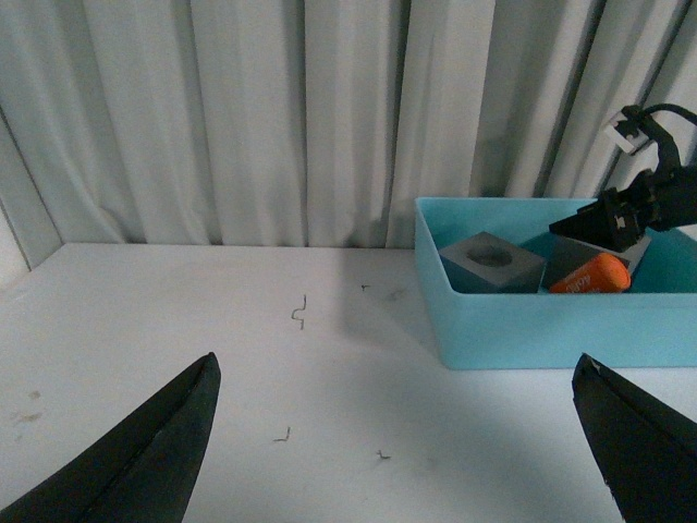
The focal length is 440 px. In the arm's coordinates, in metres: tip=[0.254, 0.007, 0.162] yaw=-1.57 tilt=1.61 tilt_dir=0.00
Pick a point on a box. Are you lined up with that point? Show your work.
Box: at (465, 326)
Going straight down, the gripper lands: below the picture
Offset right in the picture: about 0.114 m
Offset up in the picture: about 0.267 m
Picture right, in the arm's axes = (cos(yaw), sin(yaw)) = (cos(-1.57), sin(-1.57)) = (0.001, -1.000)
Picture up, in the arm's axes = (-sin(yaw), cos(yaw)) = (1.000, 0.001)
Move = offset right * picture right + offset up * picture up = 0.114 * (0.001, -1.000) + 0.267 * (1.000, 0.001) = (0.267, -0.114) m
New position = tip + move = (0.254, 0.007) + (0.267, -0.114) = (0.521, -0.107) m
Distance to move = sqrt(0.267^2 + (-0.114)^2) = 0.290 m
Lined up (within 0.02 m)? 0.290 >= 0.02, so no
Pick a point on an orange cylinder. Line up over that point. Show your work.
Orange cylinder: at (601, 275)
Going straight down, the gripper lands: below the picture
Offset right in the picture: about 0.260 m
Offset up in the picture: about 0.308 m
Picture right, in the arm's axes = (cos(yaw), sin(yaw)) = (cos(-1.57), sin(-1.57)) = (0.001, -1.000)
Picture up, in the arm's axes = (-sin(yaw), cos(yaw)) = (1.000, 0.001)
Move = offset right * picture right + offset up * picture up = 0.260 * (0.001, -1.000) + 0.308 * (1.000, 0.001) = (0.308, -0.260) m
New position = tip + move = (0.254, 0.007) + (0.308, -0.260) = (0.562, -0.253) m
Distance to move = sqrt(0.308^2 + (-0.260)^2) = 0.403 m
Lined up before the move (within 0.02 m)? 0.403 >= 0.02, so no
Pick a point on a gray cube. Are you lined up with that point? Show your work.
Gray cube: at (482, 264)
Going straight down, the gripper lands: below the picture
Offset right in the picture: about 0.154 m
Offset up in the picture: about 0.360 m
Picture right, in the arm's axes = (cos(yaw), sin(yaw)) = (cos(-1.57), sin(-1.57)) = (0.001, -1.000)
Picture up, in the arm's axes = (-sin(yaw), cos(yaw)) = (1.000, 0.001)
Move = offset right * picture right + offset up * picture up = 0.154 * (0.001, -1.000) + 0.360 * (1.000, 0.001) = (0.360, -0.154) m
New position = tip + move = (0.254, 0.007) + (0.360, -0.154) = (0.614, -0.147) m
Distance to move = sqrt(0.360^2 + (-0.154)^2) = 0.392 m
Lined up (within 0.02 m)? 0.392 >= 0.02, so no
